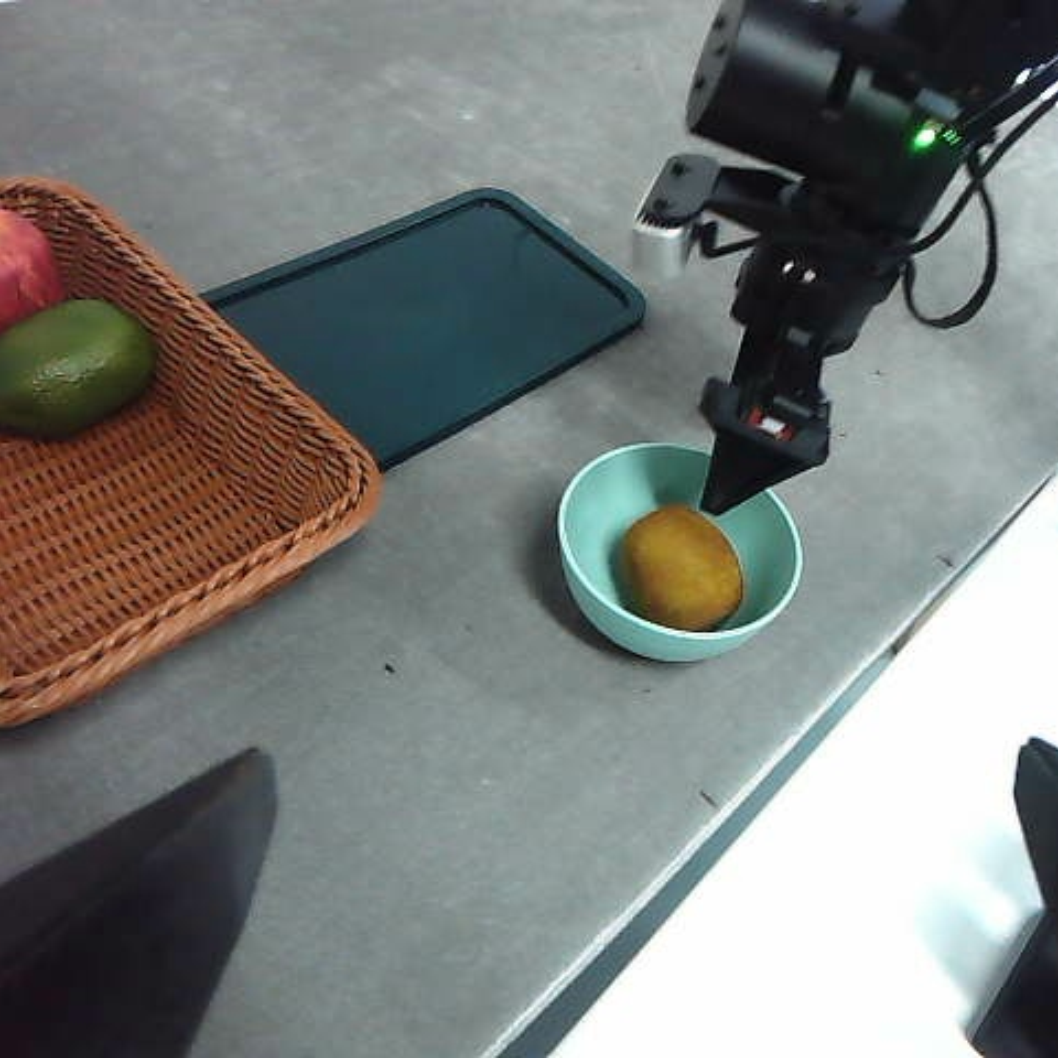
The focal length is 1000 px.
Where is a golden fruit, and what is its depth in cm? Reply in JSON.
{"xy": [684, 569], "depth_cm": 48.1}
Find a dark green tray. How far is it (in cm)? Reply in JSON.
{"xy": [424, 309], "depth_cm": 62.2}
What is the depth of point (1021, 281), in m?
0.795
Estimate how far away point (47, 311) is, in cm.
47.4
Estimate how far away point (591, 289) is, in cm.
67.0
